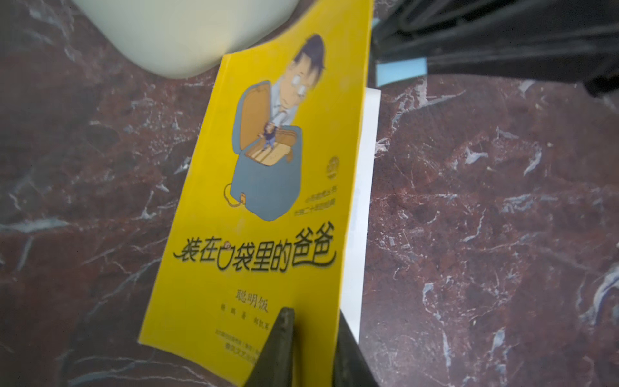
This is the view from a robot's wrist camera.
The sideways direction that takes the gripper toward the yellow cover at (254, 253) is left.
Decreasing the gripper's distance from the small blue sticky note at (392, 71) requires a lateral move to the right.
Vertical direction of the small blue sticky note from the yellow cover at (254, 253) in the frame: up
